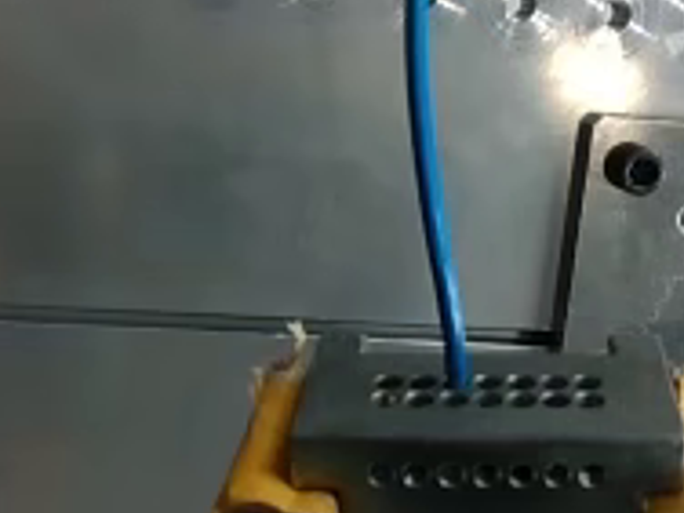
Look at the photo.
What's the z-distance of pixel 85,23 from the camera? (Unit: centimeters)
It's about 21.0cm away.
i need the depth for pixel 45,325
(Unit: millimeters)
It's 225mm away.
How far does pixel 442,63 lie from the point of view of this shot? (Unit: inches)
I'd estimate 8.6in.
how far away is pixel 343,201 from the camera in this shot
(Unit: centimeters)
About 22.3cm from the camera.
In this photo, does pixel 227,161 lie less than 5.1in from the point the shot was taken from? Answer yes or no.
No
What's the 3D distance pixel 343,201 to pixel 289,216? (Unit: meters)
I'd say 0.011m.
